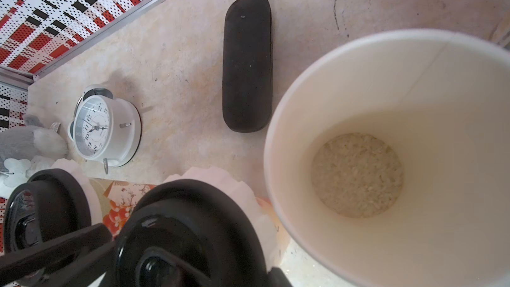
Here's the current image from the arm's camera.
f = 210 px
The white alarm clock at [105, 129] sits 35.4 cm from the camera.
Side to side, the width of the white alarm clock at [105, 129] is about 12.8 cm.
